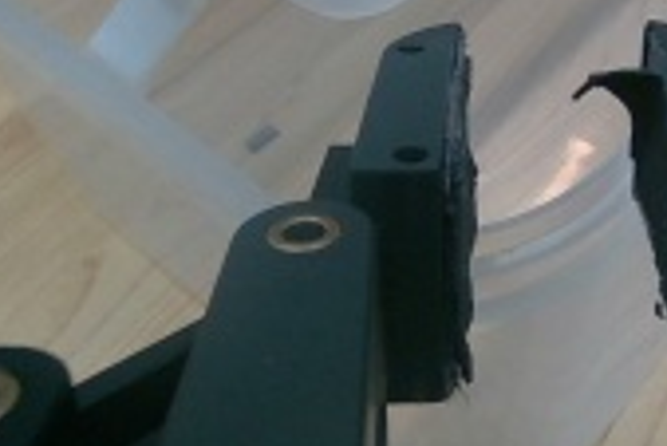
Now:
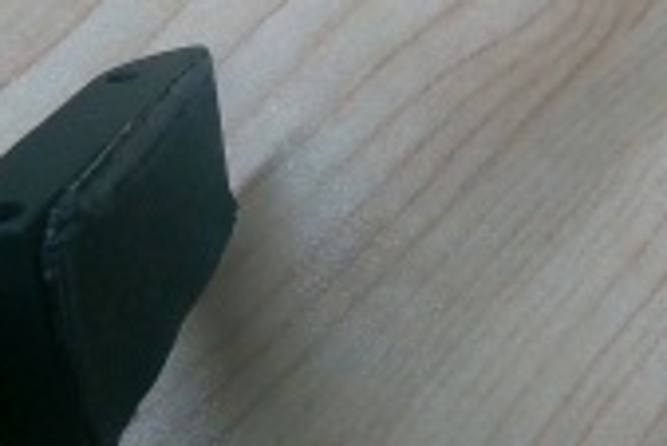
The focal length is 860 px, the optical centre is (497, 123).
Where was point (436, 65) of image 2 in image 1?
out of view
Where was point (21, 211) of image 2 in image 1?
on the gripper
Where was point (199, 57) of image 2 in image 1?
on the gripper
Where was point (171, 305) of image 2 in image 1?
on the gripper
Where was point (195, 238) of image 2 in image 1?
on the gripper
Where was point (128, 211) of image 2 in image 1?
on the gripper
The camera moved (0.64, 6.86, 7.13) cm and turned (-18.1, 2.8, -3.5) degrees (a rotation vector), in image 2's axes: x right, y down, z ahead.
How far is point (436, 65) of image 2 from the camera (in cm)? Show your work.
In image 1: out of view, so can't triangulate
Depth: about 11.2 cm
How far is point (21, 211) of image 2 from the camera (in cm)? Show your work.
In image 1: it moves with the camera, so can't triangulate
Depth: about 6.3 cm
